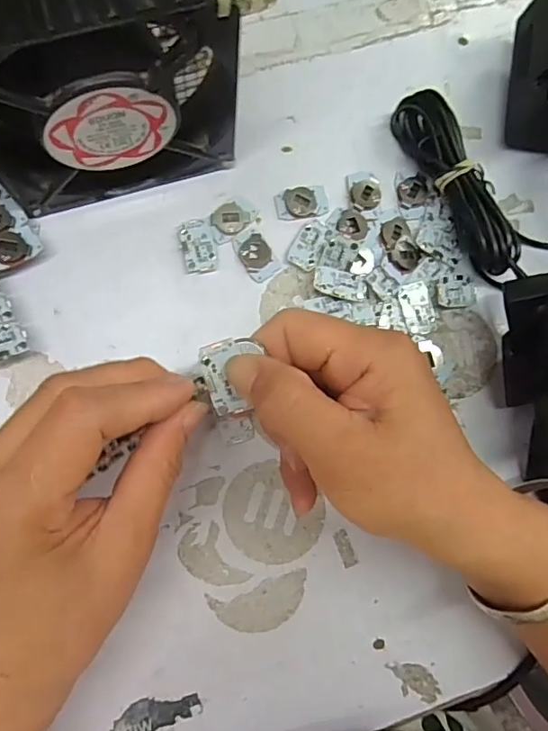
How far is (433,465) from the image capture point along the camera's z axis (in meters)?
0.19

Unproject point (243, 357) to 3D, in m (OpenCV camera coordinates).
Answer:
(-0.012, -0.003, 0.206)

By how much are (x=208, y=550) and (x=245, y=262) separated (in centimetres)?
16.0

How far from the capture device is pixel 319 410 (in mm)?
185

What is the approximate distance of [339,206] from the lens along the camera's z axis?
30.6 cm

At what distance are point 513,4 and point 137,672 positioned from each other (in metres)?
0.46

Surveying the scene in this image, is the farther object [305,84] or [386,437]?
[305,84]

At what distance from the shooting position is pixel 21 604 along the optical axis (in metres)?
0.15

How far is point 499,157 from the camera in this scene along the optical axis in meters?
0.32

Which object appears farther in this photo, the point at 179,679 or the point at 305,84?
the point at 305,84

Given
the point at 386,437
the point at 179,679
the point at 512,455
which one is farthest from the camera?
the point at 512,455

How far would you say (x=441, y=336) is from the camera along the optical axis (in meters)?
0.30

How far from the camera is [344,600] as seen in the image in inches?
10.92

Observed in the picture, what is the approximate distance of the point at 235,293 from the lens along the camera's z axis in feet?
0.96

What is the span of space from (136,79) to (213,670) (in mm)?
284

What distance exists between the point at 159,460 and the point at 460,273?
0.21 m

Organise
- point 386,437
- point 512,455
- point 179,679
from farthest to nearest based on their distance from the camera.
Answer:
point 512,455, point 179,679, point 386,437

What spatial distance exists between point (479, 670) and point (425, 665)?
3.0 centimetres

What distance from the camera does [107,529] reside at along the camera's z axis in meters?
0.18

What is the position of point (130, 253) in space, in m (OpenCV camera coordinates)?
(-0.081, -0.063, 0.290)

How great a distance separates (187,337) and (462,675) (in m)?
0.24

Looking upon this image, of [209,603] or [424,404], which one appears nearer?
[424,404]

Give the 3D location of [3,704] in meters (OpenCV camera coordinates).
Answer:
(-0.090, 0.112, 0.168)
